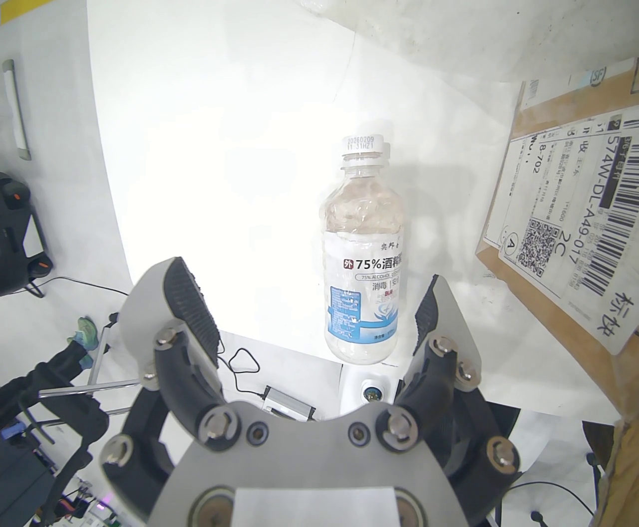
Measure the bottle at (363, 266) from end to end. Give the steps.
Actual size: about 17.3 cm
Edges: (362, 135), (364, 364)
Size in pixels = sqrt((364 - 362)^2 + (364 - 135)^2) = 229 px
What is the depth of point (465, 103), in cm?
16.5
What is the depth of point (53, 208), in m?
1.18
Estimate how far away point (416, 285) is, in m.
0.23
